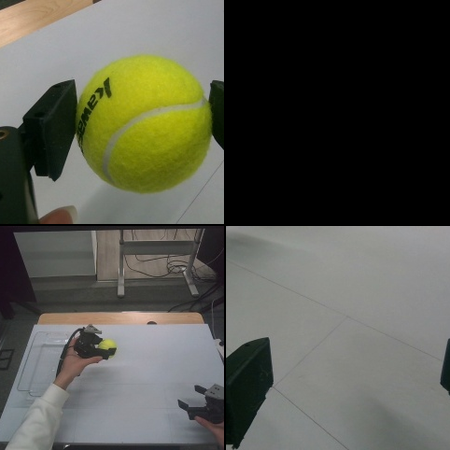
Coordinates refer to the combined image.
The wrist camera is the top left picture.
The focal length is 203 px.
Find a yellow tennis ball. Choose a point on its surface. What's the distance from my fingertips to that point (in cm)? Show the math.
Where the fingertips would meet: pixel (138, 103), depth ≈ 10.8 cm
Yellow tennis ball: pixel (144, 123), depth ≈ 6.6 cm
Ahead = object depth - fingertip depth = 6.6 - 10.8 = -4.2 cm
Right of the fingertips ≈ 0.0 cm
Down from the fingertips ≈ 0.8 cm
Total distance = √(ahead² + right² + down²) = √((-4.2)² + 0.0² + 0.8²) = 4.3 cm
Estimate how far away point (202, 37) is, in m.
0.327
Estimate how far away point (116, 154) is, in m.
0.070
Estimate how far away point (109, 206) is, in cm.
19.1
